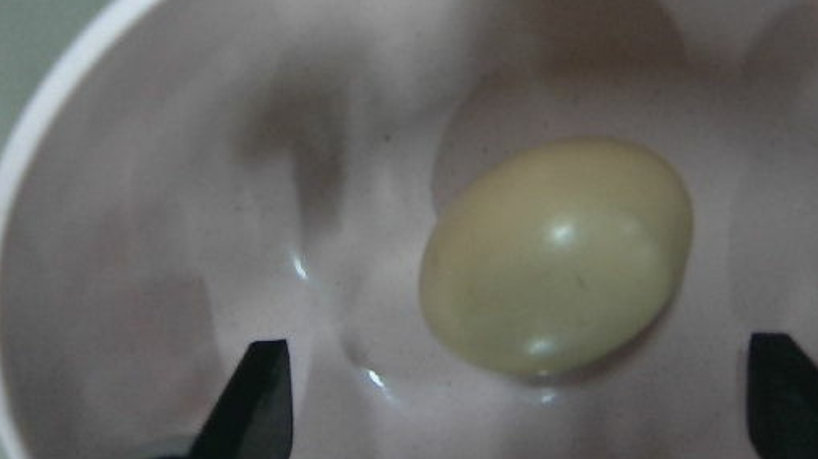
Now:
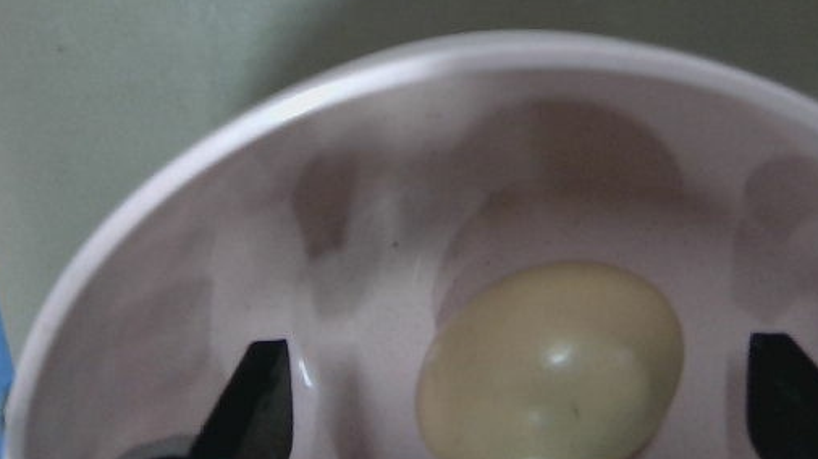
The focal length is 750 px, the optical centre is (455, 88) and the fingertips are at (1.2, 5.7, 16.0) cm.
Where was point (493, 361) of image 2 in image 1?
[494, 241]
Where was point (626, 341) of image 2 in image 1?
[632, 212]
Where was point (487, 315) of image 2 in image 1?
[485, 198]
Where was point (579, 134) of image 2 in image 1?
[570, 3]
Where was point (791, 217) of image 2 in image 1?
[802, 71]
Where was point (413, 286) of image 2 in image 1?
[409, 181]
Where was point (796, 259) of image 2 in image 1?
[808, 116]
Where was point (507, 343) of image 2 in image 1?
[507, 222]
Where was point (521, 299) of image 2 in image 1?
[519, 178]
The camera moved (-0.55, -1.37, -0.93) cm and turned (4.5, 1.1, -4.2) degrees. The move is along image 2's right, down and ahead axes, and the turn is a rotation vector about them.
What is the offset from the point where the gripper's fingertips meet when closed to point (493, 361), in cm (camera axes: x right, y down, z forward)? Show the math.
Match in image 1: (494, 241)
Lens distortion: small
Without the rotation = (494, 241) rotated by (-4.5, -1.1, 4.2) degrees = (466, 305)
Parallax in y = 305 − 361 = -56 px
Pixels from centre = 305 − 88 = 217 px
Depth = (focal length × move down − pixels from centre × move ahead) ÷ parallax = (750 × (-1.37) − 217 × (-0.93)) ÷ (-56) = (-1027.5 − (-201.81)) ÷ (-56) = -825.69 ÷ (-56) = 14.7 cm
Right of the camera = (x − centre x) × depth ÷ focal length = (493 − 455) × 14.7 ÷ 750 = 0.7 cm
Down from the camera = (y − centre y) × depth ÷ focal length = (361 − 88) × 14.7 ÷ 750 = 5.4 cm
Offset = (right, down, depth) − fingertips = (0.7, 5.4, 14.7) − (1.2, 5.7, 16.0) = (-0.5, -0.3, -1.3) cm
Is that point where the fingertips would close? yes
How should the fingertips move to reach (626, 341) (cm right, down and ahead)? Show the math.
Match in image 1: (632, 212)
Lens distortion: small
Without the rotation = (632, 212) rotated by (-4.5, -1.1, 4.2) degrees = (608, 285)
Parallax in y = 285 − 341 = -56 px
Pixels from centre = 285 − 88 = 197 px
Depth = (focal length × move down − pixels from centre × move ahead) ÷ parallax = (750 × (-1.37) − 197 × (-0.93)) ÷ (-56) = (-1027.5 − (-183.21)) ÷ (-56) = -844.29 ÷ (-56) = 15.1 cm
Right of the camera = (x − centre x) × depth ÷ focal length = (626 − 455) × 15.1 ÷ 750 = 3.4 cm
Down from the camera = (y − centre y) × depth ÷ focal length = (341 − 88) × 15.1 ÷ 750 = 5.1 cm
Offset = (right, down, depth) − fingertips = (3.4, 5.1, 15.1) − (1.2, 5.7, 16.0) = (2.2, -0.6, -0.9) cm
Is that point where the fingertips would close? maybe
